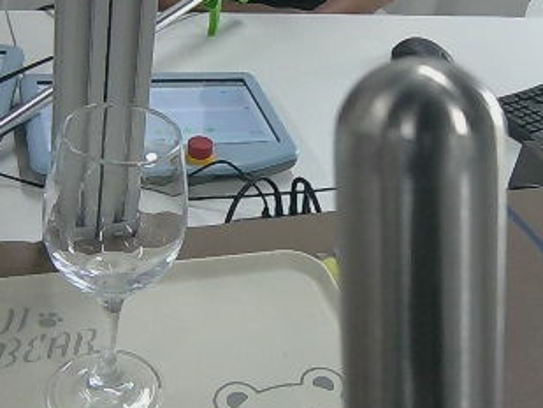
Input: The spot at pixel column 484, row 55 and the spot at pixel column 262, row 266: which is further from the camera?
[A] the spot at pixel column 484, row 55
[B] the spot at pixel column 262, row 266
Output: A
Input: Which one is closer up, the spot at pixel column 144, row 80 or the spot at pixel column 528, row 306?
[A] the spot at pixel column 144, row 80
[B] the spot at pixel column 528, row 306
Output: A
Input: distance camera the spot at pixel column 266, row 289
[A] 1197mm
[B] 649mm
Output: B
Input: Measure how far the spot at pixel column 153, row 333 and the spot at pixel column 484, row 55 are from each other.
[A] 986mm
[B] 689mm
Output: A
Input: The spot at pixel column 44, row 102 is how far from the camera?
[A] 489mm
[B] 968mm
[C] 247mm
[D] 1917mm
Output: B
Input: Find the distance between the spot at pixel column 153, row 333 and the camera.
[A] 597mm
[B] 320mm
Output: A
